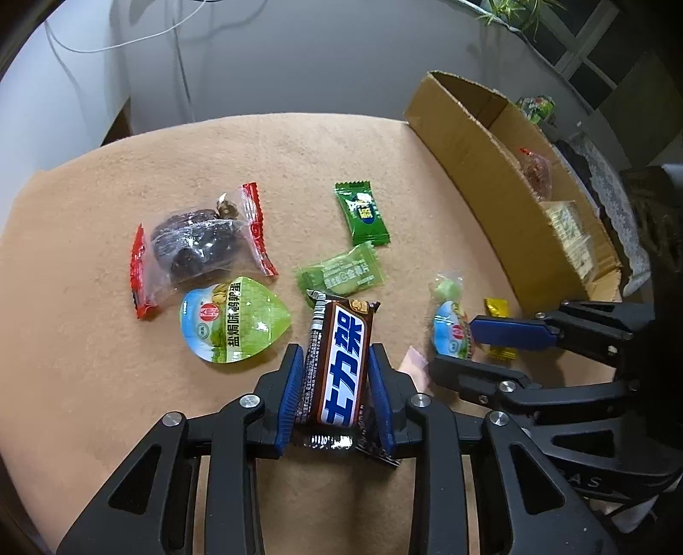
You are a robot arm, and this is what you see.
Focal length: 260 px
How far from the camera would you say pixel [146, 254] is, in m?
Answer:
The camera is 0.107 m from pixel [146, 254].
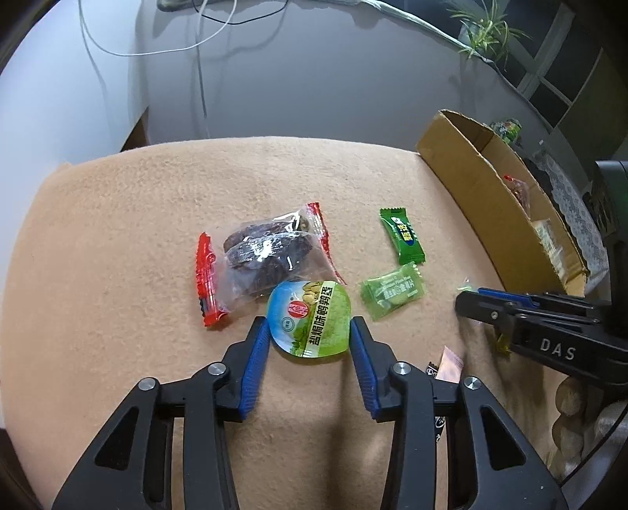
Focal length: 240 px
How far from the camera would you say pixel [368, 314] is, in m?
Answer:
The camera is 0.138 m from pixel [368, 314].
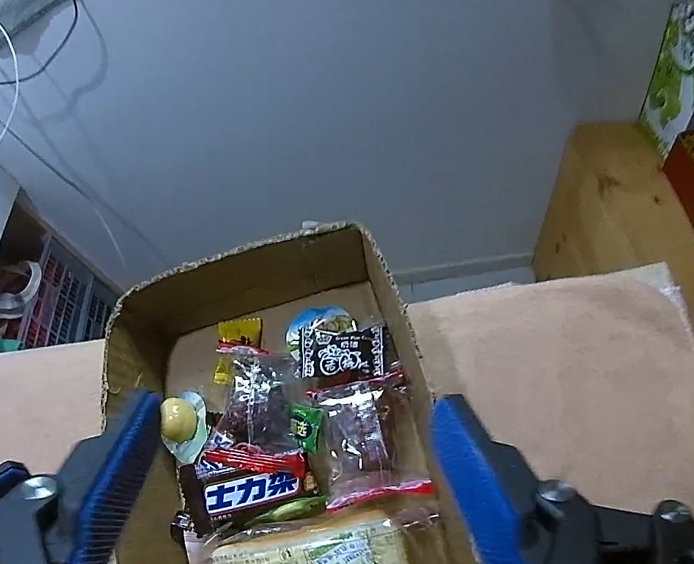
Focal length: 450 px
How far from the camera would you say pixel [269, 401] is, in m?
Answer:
The camera is 0.234 m from pixel [269, 401].
